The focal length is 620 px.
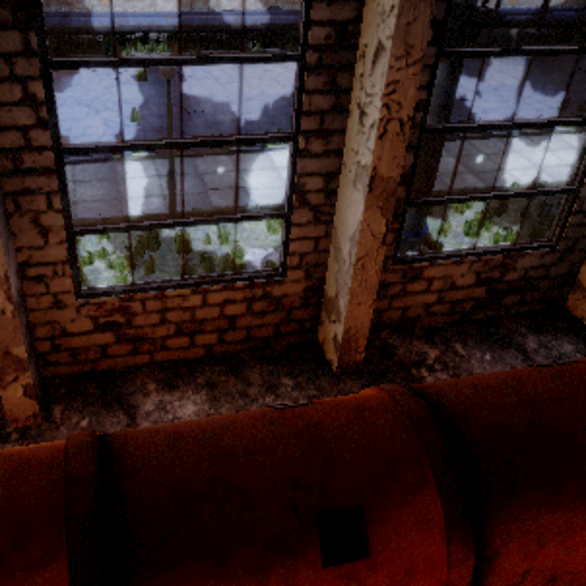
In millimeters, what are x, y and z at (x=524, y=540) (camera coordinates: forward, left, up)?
(5593, -1995, -2143)

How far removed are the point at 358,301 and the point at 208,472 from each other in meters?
3.88

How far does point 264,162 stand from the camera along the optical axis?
52.7 feet

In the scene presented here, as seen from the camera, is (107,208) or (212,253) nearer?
(212,253)

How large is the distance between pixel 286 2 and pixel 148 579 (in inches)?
991

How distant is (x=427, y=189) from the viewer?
32.5ft

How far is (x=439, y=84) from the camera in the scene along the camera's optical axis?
8876 millimetres

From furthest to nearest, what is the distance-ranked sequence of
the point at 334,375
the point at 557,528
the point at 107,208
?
the point at 107,208, the point at 334,375, the point at 557,528

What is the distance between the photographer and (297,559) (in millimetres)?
4980

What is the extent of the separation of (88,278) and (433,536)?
8190 mm

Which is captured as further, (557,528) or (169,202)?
(169,202)

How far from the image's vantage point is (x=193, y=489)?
4.98 metres

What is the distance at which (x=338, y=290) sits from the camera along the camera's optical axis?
8.61m

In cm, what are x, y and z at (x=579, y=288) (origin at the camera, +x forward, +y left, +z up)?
(1066, -472, 9)

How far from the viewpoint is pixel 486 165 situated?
16891 mm

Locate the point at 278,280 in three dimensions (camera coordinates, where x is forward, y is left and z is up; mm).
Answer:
(8800, 227, 185)

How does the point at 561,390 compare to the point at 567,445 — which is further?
the point at 561,390

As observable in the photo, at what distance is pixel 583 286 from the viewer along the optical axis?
34.7 feet

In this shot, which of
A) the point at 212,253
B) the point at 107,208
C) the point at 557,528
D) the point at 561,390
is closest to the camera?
the point at 557,528

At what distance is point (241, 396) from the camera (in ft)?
28.4

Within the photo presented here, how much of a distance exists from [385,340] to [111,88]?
14343 mm

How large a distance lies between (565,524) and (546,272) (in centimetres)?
550

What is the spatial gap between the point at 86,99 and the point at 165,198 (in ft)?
22.8
